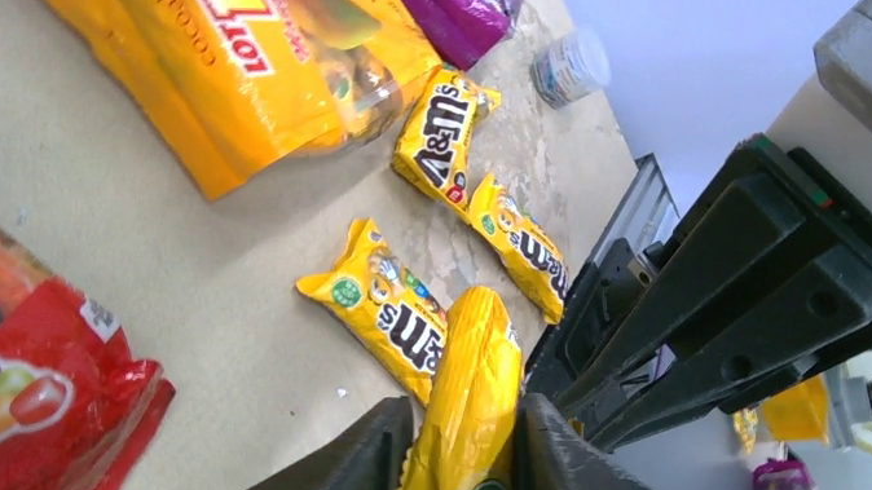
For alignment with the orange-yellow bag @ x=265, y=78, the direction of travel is left.
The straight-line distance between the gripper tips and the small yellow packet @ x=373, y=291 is 16.7cm.
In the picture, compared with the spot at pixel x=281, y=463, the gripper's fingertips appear higher.
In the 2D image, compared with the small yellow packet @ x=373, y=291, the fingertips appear lower.
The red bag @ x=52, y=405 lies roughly 11.1cm from the fingertips.
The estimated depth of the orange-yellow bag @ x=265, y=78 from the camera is 21.6cm.
